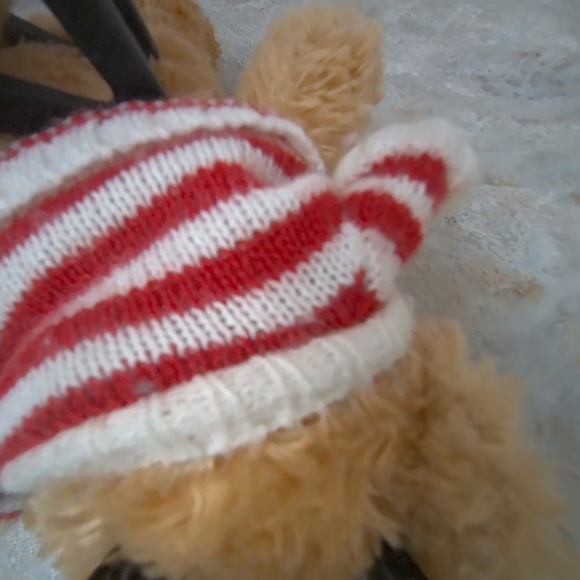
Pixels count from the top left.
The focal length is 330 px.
Q1. Suppose the image is cut in two down the middle and only the right piece is saved. Is the teddy bear at x=200, y=339 in the saved piece?
A1. no

Q2. Suppose someone pokes the red-striped knitted sweater at x=161, y=274 so it slides left in the picture; does it go away from the centre or toward the centre of the frame?
A2. away from the centre

Q3. Suppose the teddy bear at x=200, y=339 moved straight down the image without any sideways drift. Would it end up in the left half of the frame?
A3. yes

